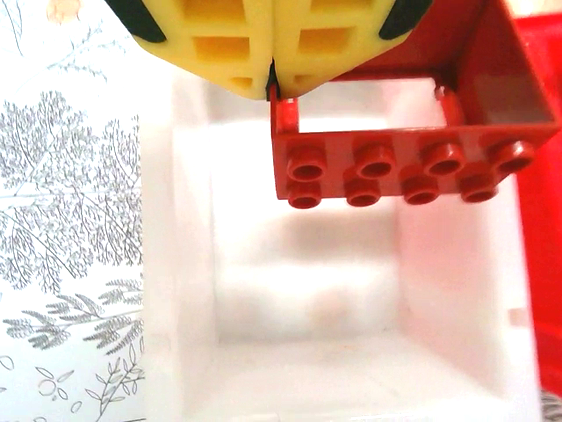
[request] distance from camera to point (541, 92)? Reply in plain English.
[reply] It's 7.8 cm away.
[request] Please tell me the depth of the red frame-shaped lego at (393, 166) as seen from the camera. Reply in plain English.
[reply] Depth: 7.6 cm.
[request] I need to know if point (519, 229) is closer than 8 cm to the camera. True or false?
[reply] False.
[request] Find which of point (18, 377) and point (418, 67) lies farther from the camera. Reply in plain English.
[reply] Point (18, 377) is farther.
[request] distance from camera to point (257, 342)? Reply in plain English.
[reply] Point (257, 342) sits about 17.7 cm away.
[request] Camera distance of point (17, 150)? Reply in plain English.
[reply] 18.2 cm.
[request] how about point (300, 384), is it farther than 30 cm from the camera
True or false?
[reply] False.
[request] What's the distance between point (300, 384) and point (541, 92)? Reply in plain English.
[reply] It comes to 11.3 cm.
